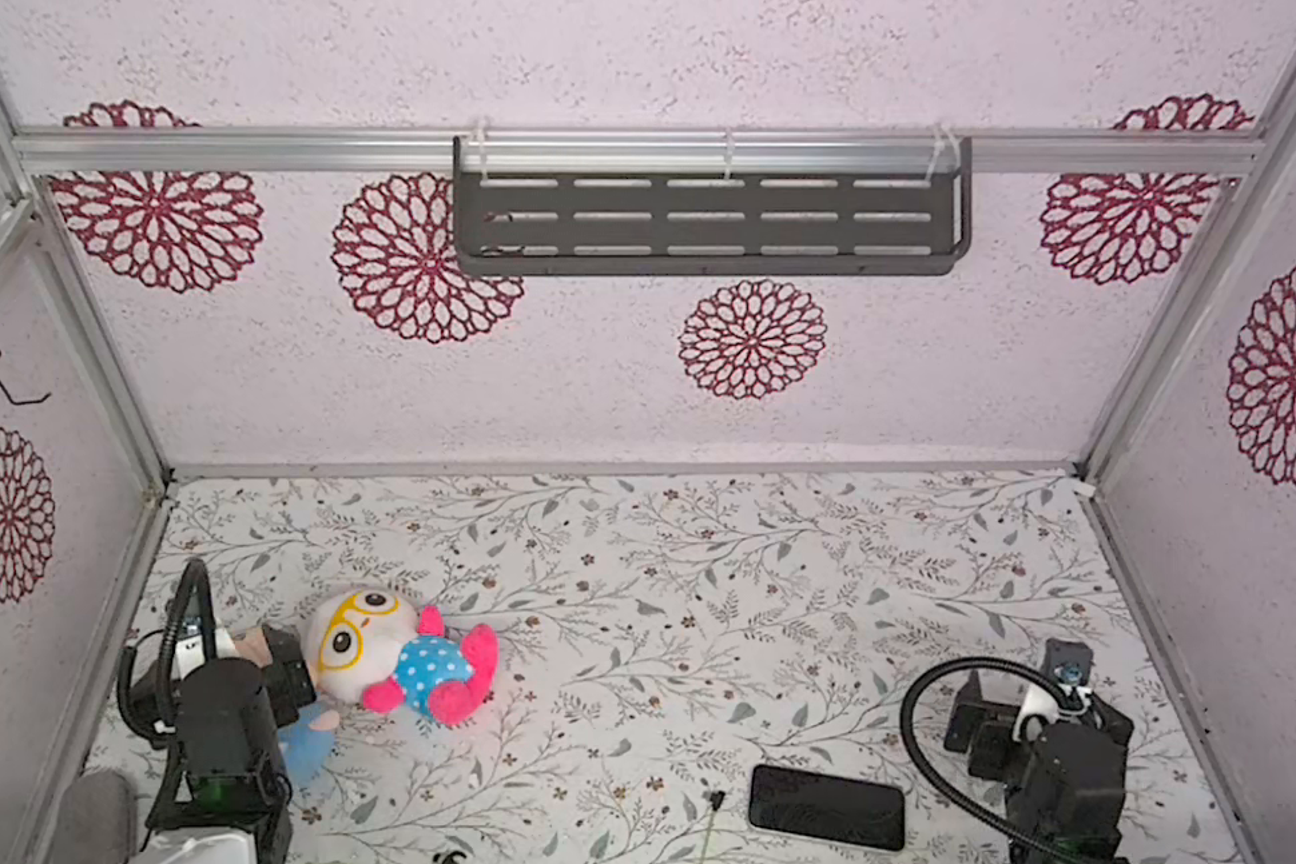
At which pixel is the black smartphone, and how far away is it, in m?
(776, 793), 0.979 m
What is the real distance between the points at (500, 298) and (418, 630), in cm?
38.1
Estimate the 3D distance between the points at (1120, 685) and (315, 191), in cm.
97.1
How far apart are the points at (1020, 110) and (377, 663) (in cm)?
81.2
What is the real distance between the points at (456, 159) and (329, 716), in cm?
53.5
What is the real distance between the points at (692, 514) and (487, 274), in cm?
36.8
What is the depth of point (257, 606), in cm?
110.5
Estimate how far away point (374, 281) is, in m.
1.081
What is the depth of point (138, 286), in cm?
106.9
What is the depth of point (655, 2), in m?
0.859
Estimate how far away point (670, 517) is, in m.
1.201
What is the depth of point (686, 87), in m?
0.920
